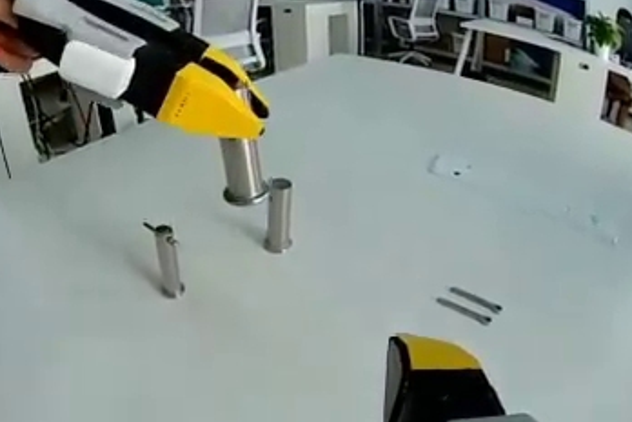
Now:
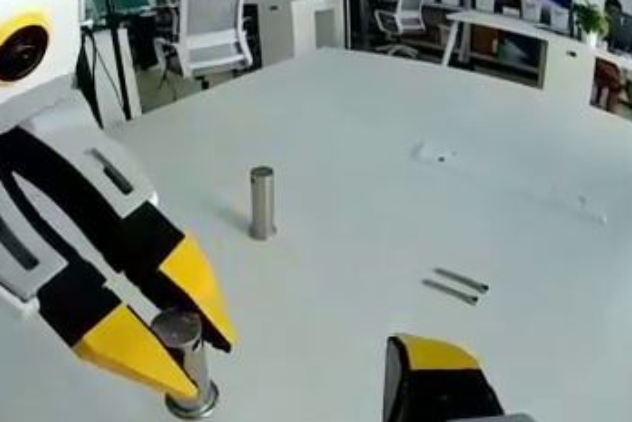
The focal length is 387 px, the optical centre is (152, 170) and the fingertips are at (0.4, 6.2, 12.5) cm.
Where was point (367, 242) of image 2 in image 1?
[382, 257]
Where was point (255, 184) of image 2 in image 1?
[272, 196]
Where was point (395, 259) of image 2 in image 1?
[408, 274]
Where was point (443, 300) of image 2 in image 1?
[456, 319]
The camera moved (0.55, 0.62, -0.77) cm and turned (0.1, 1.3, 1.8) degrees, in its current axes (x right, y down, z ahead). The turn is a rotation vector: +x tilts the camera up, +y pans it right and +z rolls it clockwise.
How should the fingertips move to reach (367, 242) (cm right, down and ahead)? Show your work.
Same point in image 1: (382, 257)
Lens distortion: too large to triangulate
Depth by eye: about 29.9 cm
Right of the camera: about 18.9 cm
Down from the camera: about 6.4 cm
Offset = (right, down, depth) - fingertips = (18.9, 6.4, 29.9) - (0.4, 6.2, 12.5) = (18.5, 0.2, 17.4) cm
Would closing now pinch that exact spot? no
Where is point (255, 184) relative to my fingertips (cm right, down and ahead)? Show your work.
Same point in image 1: (272, 196)
Lens distortion: small
Without the rotation = (272, 196) rotated by (-0.1, -1.3, -1.8) degrees = (263, 193)
Disparity in y = 193 - 184 = 9 px, too small to triangulate
Depth by eye: about 31.2 cm
Right of the camera: about 8.5 cm
Down from the camera: about 1.2 cm
Offset = (right, down, depth) - fingertips = (8.5, 1.2, 31.2) - (0.4, 6.2, 12.5) = (8.1, -5.0, 18.7) cm
Would closing now pinch that exact spot? no
